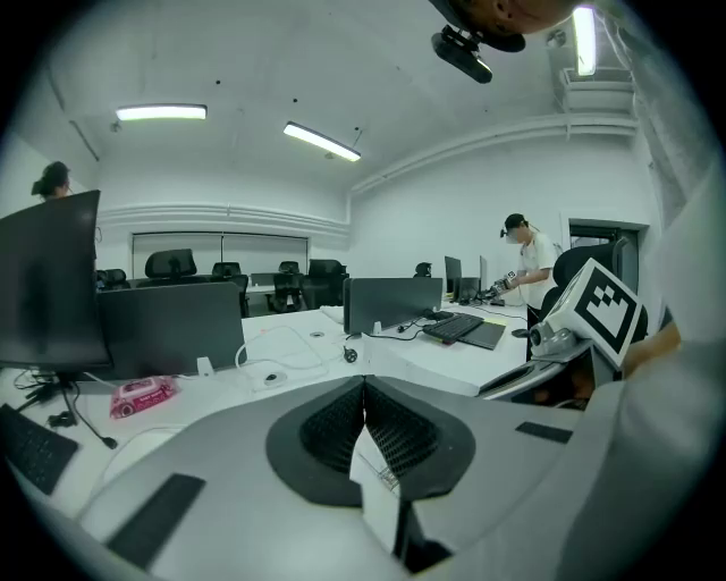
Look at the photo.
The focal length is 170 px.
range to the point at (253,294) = 2.47 m
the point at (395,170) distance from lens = 2.66 m
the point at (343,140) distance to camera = 2.38 m
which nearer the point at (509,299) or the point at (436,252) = The point at (509,299)
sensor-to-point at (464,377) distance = 0.41 m
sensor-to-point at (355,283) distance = 0.66 m
